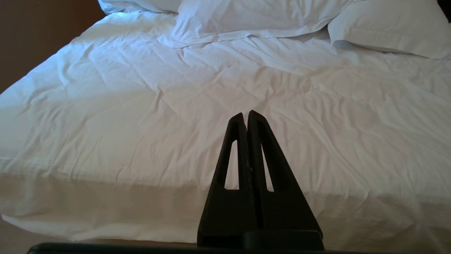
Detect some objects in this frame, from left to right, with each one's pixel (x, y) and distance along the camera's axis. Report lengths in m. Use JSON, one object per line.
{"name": "white pillow", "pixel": [198, 21], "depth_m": 0.936}
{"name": "white pillow", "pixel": [420, 27], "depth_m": 0.795}

